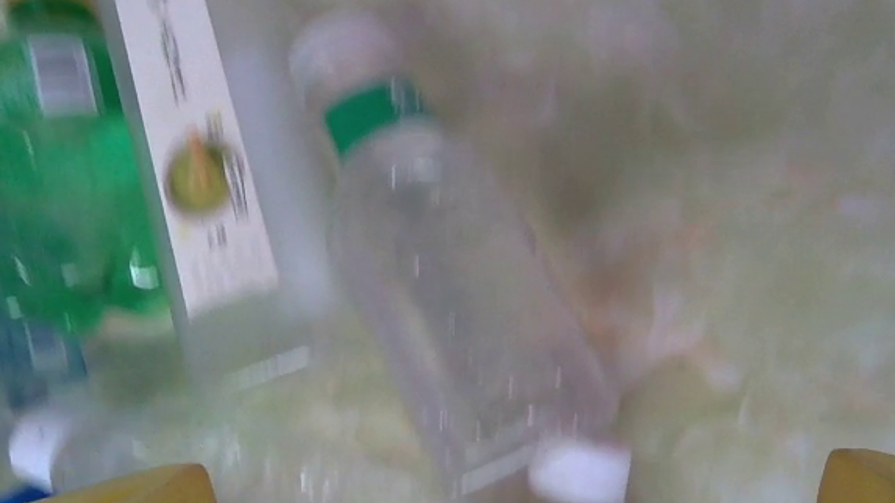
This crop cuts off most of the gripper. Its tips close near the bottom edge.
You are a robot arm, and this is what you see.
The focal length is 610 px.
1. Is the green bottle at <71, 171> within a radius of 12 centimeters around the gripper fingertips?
no
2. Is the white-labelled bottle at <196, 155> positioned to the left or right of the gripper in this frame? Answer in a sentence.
Relative to the end effector, the white-labelled bottle at <196, 155> falls on the left.
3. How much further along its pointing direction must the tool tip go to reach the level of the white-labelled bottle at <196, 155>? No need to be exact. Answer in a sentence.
Projected onto the approach axis, the distance from the fingertips to the white-labelled bottle at <196, 155> comes to 5 inches.
